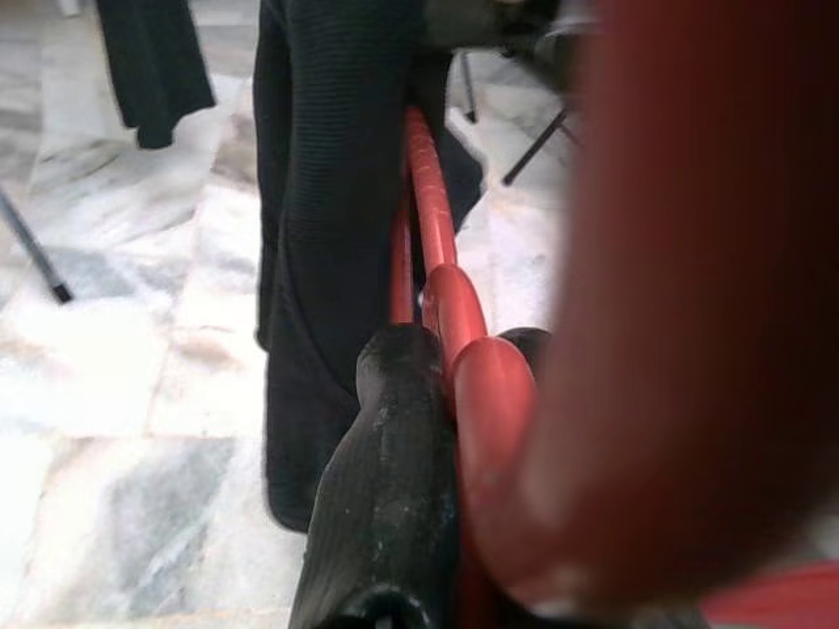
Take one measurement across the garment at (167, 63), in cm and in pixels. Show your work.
True size ≈ 14.7 cm
Endpoints: (112, 79), (200, 54)
Size in pixels = √((200 − 112)² + (79 − 54)²) = 91 px
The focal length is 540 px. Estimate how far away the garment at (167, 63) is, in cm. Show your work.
Distance from the camera = focal length × true size / size in pixels = 540 × 14.7 / 91 = 87.2 cm
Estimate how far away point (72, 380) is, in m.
0.798
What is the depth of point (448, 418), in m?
0.073
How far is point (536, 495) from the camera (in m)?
0.066
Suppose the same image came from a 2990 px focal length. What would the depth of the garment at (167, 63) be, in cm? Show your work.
Distance from the camera = focal length × true size / size in pixels = 2990 × 14.7 / 91 = 483.0 cm
